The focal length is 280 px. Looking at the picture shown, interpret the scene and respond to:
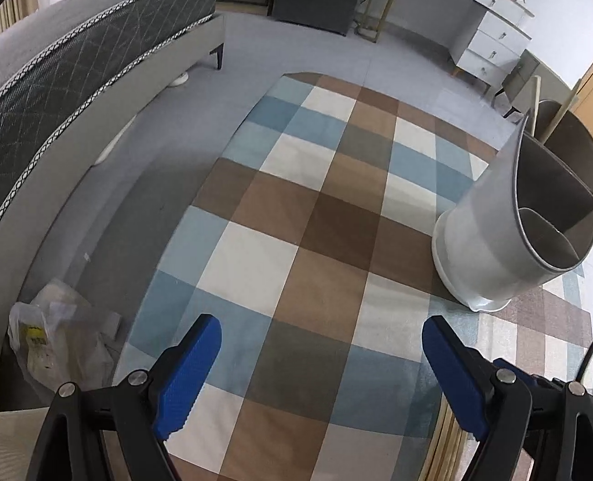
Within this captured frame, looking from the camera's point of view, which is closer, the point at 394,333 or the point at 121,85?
the point at 394,333

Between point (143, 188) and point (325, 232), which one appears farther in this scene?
point (143, 188)

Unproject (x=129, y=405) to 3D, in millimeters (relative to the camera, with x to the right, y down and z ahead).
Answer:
(-48, 45, 58)

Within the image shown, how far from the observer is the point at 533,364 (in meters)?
0.203

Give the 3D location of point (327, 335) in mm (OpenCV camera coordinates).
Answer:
(22, 70, 200)

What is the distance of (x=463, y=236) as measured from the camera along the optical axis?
196mm

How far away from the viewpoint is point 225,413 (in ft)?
0.530

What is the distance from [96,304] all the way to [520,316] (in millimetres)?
723

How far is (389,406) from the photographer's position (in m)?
0.177

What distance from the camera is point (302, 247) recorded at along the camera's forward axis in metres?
0.232

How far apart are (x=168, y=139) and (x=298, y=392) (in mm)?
769

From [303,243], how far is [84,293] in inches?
21.63

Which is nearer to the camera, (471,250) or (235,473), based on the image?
(235,473)

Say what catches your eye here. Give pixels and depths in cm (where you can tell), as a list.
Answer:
- checked rug (312, 209): 25.1 cm
- grey bed (48, 95)
- plastic bag (57, 332)

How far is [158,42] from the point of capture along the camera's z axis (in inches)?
21.82

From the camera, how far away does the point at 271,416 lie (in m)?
0.165

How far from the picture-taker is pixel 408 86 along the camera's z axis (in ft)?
3.708

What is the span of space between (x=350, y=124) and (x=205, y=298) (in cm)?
26.0
